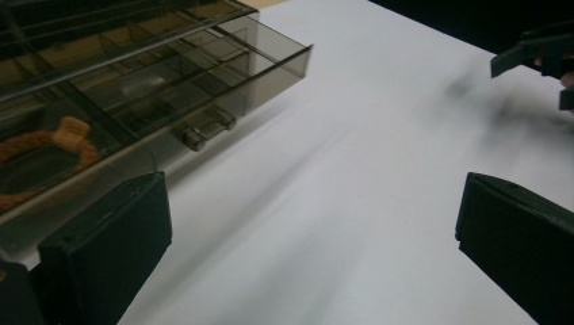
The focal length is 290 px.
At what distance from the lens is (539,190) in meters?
0.313

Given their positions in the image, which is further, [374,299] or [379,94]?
[379,94]

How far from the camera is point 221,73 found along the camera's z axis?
0.250 metres

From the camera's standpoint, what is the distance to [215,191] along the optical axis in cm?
25.2

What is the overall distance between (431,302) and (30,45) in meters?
0.384

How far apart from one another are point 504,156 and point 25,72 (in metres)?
0.492

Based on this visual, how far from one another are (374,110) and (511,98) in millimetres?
234

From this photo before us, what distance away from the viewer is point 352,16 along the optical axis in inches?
20.62

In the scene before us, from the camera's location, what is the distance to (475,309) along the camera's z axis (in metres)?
0.219

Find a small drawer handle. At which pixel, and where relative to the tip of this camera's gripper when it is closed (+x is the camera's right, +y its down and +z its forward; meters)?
[203,127], offset (-0.058, -0.028, 0.059)

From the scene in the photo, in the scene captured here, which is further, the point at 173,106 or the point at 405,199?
the point at 405,199

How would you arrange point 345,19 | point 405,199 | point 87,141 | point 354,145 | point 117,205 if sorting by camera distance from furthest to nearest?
point 345,19 → point 354,145 → point 405,199 → point 87,141 → point 117,205

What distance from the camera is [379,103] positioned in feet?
1.212

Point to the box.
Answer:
[136, 81]

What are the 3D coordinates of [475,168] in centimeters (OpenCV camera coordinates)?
(20.7, 0.6, 32.0)

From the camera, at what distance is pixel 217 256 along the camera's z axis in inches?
8.50

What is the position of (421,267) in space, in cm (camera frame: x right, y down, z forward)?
(10.8, 8.4, 23.4)

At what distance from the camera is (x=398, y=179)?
0.292 m

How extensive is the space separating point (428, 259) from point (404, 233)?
27 mm
